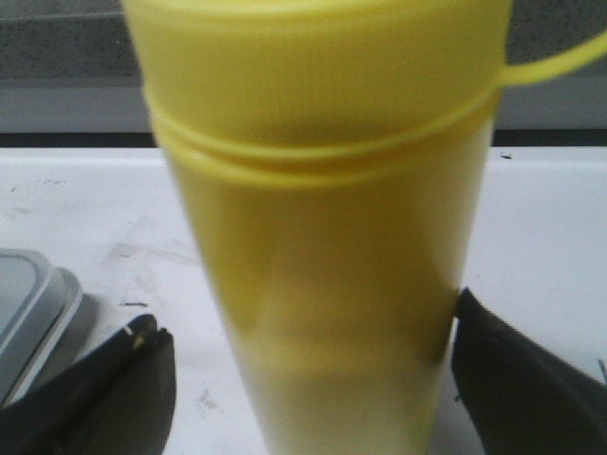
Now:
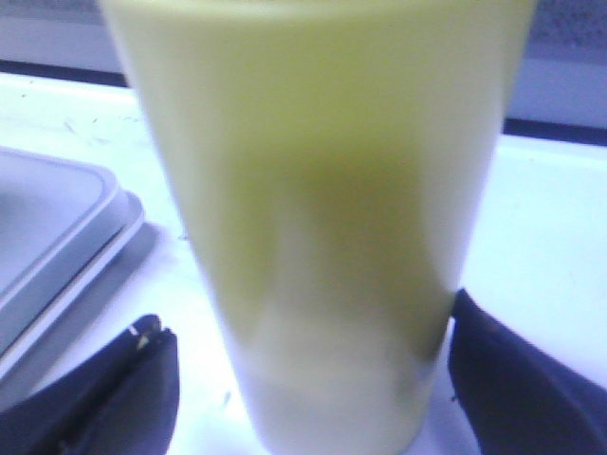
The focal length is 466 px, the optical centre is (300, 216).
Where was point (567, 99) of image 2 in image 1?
hidden
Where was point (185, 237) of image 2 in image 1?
[126, 303]
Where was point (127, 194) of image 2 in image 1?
[60, 272]
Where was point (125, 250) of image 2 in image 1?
[68, 331]
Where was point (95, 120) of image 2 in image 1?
[12, 189]
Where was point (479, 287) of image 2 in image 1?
hidden
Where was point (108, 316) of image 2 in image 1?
hidden
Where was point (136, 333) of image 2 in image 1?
on the gripper
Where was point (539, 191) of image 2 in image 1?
hidden
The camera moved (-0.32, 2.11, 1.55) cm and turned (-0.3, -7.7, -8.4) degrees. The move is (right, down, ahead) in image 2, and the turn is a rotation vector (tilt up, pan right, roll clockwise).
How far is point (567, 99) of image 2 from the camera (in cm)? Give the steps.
In image 1: hidden, so can't triangulate
Depth by eye ≈ 26.7 cm
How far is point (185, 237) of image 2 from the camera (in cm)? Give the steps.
In image 1: (126, 303)
Lens distortion: small
With the camera's turn undone = (126, 303) rotated by (0.3, 7.7, 8.4) degrees = (184, 276)
Disparity in y = 276 − 237 = 39 px
Pixels from centre = 276 − 216 = 60 px
Depth = (focal length × move down − pixels from centre × move ahead) ÷ disparity = (466 × 2.11 − 60 × 1.55) ÷ 39 = (983.26 − 93) ÷ 39 = 890.26 ÷ 39 = 22.8 cm
